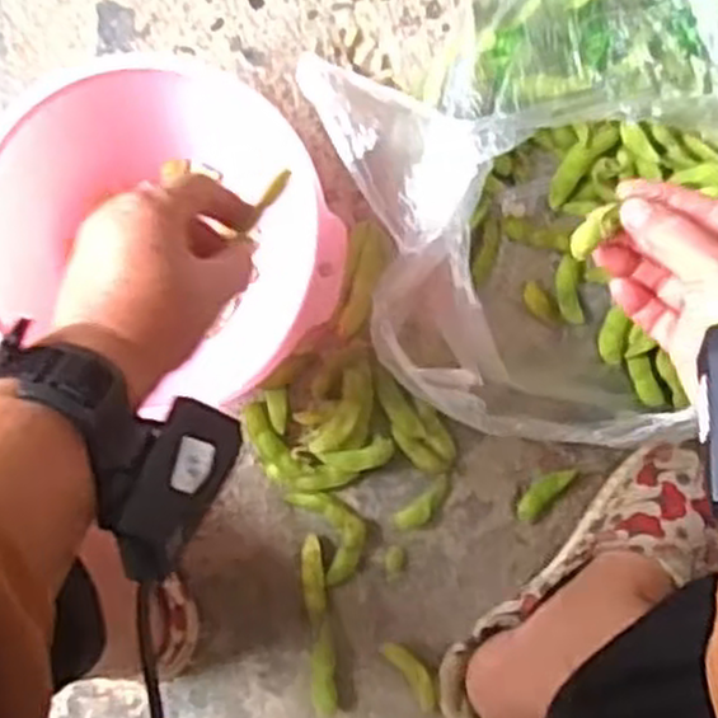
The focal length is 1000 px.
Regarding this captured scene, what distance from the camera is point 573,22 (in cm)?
56.1

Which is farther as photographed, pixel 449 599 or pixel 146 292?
pixel 449 599

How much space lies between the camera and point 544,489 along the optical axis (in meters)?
0.628

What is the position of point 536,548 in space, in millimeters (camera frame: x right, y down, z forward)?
(109, 117, 636)

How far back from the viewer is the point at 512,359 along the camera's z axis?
0.622 meters

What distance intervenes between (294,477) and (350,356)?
3.24 inches

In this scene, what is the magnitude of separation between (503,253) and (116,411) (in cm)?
30.8

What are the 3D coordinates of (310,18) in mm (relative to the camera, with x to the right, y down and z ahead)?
(-30, -213, 615)

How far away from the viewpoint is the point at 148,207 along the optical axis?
0.433m

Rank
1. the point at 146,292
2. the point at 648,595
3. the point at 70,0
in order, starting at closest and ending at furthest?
1. the point at 146,292
2. the point at 648,595
3. the point at 70,0

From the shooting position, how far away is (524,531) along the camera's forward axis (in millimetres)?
635

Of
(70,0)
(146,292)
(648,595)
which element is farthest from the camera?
(70,0)

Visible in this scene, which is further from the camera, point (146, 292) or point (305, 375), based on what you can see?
point (305, 375)

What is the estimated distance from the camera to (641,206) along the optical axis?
48.7cm

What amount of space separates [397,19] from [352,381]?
8.91 inches

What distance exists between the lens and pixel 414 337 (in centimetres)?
60.4

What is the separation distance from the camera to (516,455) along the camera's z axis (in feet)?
2.071

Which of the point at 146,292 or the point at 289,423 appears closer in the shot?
the point at 146,292

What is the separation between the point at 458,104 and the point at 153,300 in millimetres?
234

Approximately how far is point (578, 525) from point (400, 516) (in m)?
0.106

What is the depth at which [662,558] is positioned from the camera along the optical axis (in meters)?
0.561

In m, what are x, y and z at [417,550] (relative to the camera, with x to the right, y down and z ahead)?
(0.035, 0.119, 0.631)

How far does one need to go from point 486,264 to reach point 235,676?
0.988 feet
